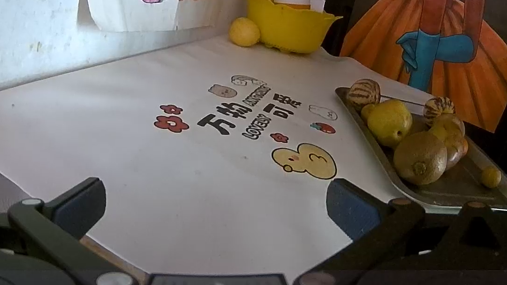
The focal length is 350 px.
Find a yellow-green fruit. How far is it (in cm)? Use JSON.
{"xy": [242, 33], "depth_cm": 66.1}
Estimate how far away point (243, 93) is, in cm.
43.5
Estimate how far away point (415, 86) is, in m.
0.945
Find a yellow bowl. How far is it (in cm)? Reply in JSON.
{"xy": [289, 29], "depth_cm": 67.2}
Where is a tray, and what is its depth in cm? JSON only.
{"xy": [458, 187], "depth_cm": 30.4}
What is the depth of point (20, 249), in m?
0.079
